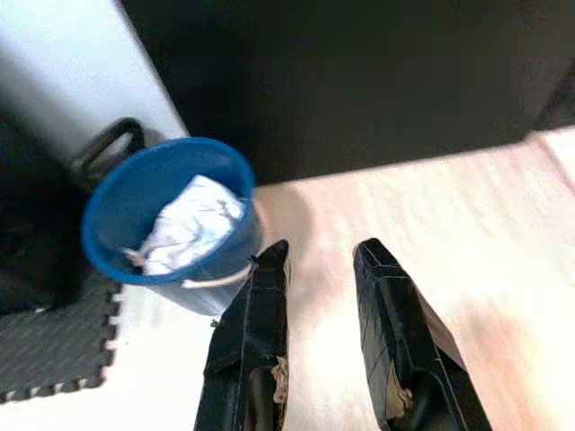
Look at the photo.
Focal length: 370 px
**Question:** Estimate the distance between the camera and the spot at pixel x=174, y=286. A rough figure will do. Use a full sentence.
**Answer:** From where the picture was taken, the spot at pixel x=174, y=286 is about 627 mm away.

**Question:** What depth does the camera see the spot at pixel x=392, y=306 at? A rough figure will do. Use a full sentence.
**Answer:** From where the picture was taken, the spot at pixel x=392, y=306 is about 72 mm away.

**Question:** Compute the depth of the spot at pixel x=491, y=149 in camera coordinates. A rough figure will do. Use a full sentence.
**Answer:** The spot at pixel x=491, y=149 has a depth from the camera of 946 mm.

**Question:** distance from camera to the spot at pixel x=140, y=325? A rough figure will do. Use a full sentence.
**Answer:** The spot at pixel x=140, y=325 lies at roughly 809 mm from the camera.

**Question:** Could you check which is nearer to the camera, the spot at pixel x=506, y=304 or the spot at pixel x=555, y=195? Use a full sentence.
**Answer:** Of the spot at pixel x=506, y=304 and the spot at pixel x=555, y=195, the one in front from the camera's view is the spot at pixel x=506, y=304.

**Question:** Camera-to-spot at pixel x=138, y=163 range? A rough figure will do. Use a full sentence.
**Answer:** Measured from the camera, the spot at pixel x=138, y=163 is 746 mm away.

**Question:** distance from the spot at pixel x=140, y=325 to the spot at pixel x=174, y=286? A rough figure will do. Use a full sentence.
**Answer:** The spot at pixel x=140, y=325 and the spot at pixel x=174, y=286 are 258 mm apart.

